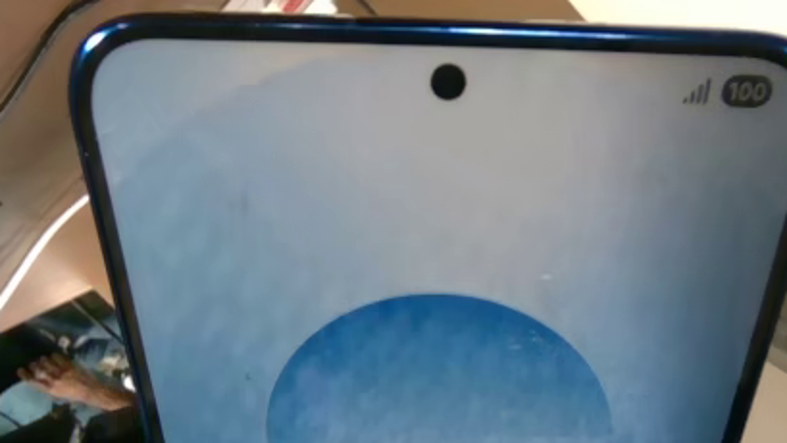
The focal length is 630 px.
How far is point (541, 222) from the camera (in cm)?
6.8
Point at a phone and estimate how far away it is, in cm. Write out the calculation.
Location: (451, 222)
Endpoints: (126, 333), (769, 336)
Size in pixels = √((769 − 126)² + (336 − 333)²) = 643 px
Physical size ≈ 7.6 cm
Distance = focal length × physical size ÷ size in pixels = 630 × 7.6 ÷ 643 = 7.4 cm
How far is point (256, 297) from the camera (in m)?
0.072
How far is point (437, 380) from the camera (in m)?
0.076
